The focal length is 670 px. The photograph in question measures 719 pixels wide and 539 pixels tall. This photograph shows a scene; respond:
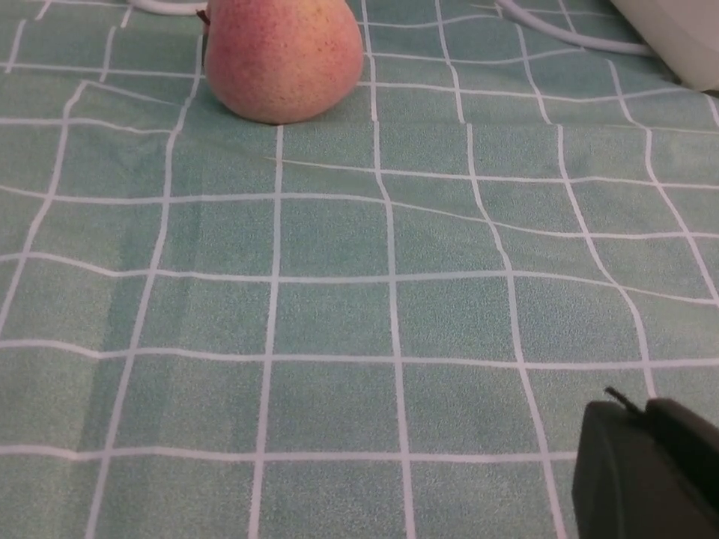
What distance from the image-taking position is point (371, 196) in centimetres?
30.4

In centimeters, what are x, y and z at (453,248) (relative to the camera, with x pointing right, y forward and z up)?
(4.0, 28.6, 0.9)

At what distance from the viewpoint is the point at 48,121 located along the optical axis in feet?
1.023

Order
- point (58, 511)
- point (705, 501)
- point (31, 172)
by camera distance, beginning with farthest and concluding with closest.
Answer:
1. point (31, 172)
2. point (58, 511)
3. point (705, 501)

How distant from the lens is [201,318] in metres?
0.251

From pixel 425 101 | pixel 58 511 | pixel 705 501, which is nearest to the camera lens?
pixel 705 501

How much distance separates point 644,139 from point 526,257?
0.126 m

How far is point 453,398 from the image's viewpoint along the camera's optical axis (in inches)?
9.37

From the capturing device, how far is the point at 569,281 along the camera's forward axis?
28.1 cm

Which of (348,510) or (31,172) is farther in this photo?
(31,172)

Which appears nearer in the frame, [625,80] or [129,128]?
[129,128]

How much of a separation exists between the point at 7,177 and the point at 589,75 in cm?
31.7

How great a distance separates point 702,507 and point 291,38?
268 millimetres

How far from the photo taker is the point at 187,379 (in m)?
0.233

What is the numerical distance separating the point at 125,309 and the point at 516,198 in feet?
0.598

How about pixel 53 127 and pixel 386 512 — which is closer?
pixel 386 512

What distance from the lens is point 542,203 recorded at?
12.67 inches

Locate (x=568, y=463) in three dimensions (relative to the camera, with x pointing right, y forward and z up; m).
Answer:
(0.070, 0.224, -0.065)

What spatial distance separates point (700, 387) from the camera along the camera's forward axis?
25.2cm

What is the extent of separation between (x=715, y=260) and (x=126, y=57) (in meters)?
0.311

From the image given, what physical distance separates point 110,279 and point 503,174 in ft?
0.617

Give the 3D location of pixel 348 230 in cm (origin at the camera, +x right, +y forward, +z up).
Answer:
(-0.5, 28.7, 1.7)

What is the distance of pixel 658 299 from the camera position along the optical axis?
11.06 inches
